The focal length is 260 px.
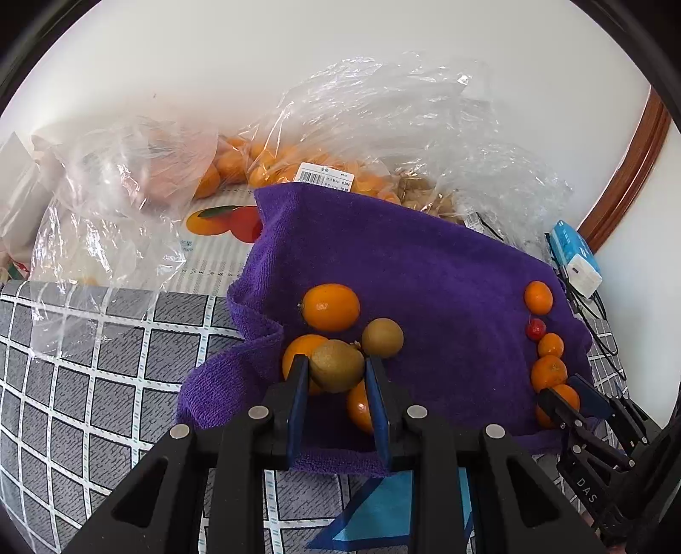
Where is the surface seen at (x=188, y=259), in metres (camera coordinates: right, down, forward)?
(-0.120, -0.030, 0.187)

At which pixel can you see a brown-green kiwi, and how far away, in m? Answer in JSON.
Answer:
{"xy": [336, 365], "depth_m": 0.110}

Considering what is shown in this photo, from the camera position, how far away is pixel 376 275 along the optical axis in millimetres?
213

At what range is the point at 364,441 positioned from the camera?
13.3cm

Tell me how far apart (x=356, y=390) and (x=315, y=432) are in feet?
0.116

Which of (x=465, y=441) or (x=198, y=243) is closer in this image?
(x=465, y=441)

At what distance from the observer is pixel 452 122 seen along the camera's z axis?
24.8 centimetres

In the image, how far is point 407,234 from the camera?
0.232 m

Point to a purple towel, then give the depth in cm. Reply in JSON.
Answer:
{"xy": [425, 273], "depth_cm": 23.0}

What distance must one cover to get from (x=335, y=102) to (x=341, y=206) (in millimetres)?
130

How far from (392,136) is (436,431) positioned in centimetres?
29.7

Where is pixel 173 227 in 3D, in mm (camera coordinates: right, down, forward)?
(-101, -42, 136)

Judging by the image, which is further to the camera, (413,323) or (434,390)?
(413,323)

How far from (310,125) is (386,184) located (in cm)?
10.6

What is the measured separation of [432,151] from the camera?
0.270 meters

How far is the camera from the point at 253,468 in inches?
2.14

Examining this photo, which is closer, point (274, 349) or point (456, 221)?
point (274, 349)

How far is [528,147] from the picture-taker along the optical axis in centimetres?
28.8

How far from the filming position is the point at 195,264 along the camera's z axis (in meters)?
0.186
